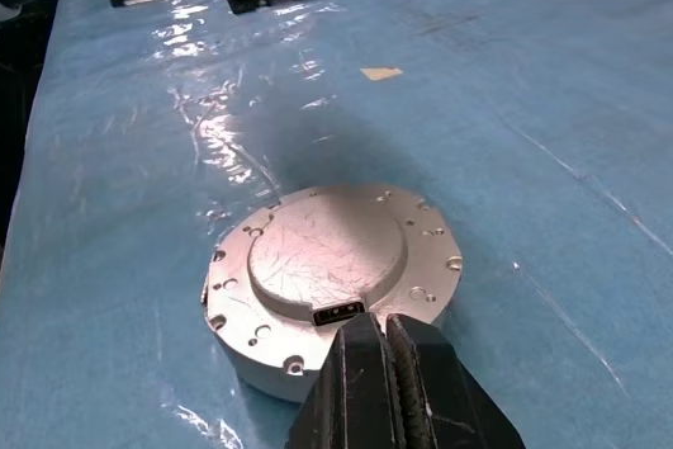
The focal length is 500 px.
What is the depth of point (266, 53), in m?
0.445
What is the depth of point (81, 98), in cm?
45.1
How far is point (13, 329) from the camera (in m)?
0.244
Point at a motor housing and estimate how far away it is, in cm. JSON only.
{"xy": [256, 369], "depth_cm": 16.6}
